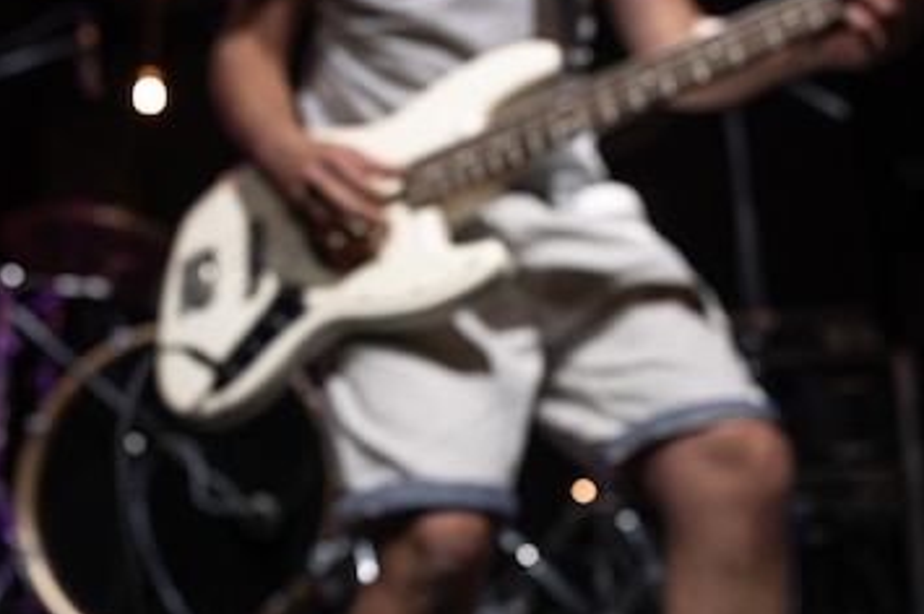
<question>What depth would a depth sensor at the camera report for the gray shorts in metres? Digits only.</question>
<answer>1.33</answer>
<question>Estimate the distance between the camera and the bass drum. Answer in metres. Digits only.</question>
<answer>2.27</answer>
